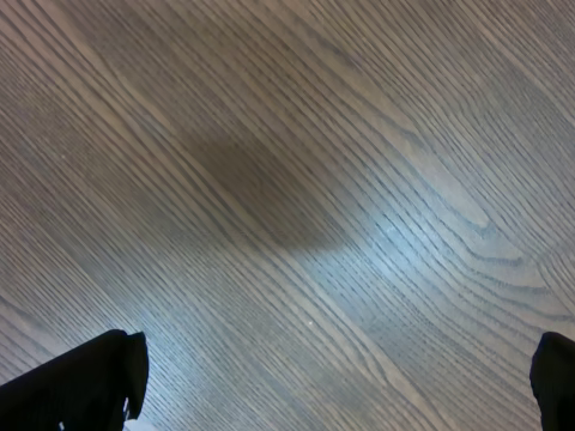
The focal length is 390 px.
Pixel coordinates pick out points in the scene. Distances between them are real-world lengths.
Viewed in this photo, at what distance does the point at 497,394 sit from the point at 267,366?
177 millimetres

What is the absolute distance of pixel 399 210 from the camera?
27.1 cm

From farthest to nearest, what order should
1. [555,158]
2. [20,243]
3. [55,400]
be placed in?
[20,243] > [555,158] > [55,400]

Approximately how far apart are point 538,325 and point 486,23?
0.223 meters

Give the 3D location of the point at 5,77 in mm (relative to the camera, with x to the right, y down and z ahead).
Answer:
(-184, -91, 272)

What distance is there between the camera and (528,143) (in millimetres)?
261

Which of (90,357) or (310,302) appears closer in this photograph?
(90,357)

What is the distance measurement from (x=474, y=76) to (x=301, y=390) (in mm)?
259

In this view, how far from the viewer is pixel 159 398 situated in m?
0.293

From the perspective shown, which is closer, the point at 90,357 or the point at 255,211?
the point at 90,357

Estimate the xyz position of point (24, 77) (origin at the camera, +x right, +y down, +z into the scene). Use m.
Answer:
(-0.172, -0.091, 0.272)

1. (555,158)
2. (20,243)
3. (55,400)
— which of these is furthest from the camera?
(20,243)

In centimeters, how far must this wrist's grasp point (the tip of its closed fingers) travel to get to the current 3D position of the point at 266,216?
18.4

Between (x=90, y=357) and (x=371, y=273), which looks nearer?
(x=90, y=357)

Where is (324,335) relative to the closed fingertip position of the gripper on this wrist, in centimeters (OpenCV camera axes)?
(1.9, 5.4, 18.8)

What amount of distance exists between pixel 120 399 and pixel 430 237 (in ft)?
0.747

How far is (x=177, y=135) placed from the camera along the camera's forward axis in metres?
0.272

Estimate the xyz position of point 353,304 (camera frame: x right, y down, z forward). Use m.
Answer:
(0.049, 0.065, 0.279)

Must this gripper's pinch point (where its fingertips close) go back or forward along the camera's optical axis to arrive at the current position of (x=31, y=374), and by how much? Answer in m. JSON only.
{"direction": "back", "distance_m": 0.017}

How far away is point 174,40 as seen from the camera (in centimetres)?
26.5

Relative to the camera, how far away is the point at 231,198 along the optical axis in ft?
0.900

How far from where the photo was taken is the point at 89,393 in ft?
0.282

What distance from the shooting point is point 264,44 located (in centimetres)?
26.3

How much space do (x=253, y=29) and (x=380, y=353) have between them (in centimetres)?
24.5

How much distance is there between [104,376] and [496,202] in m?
0.264

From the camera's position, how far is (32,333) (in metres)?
0.291

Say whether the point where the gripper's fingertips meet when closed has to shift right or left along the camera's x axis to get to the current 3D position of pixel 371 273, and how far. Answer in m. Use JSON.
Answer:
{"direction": "right", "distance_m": 0.053}
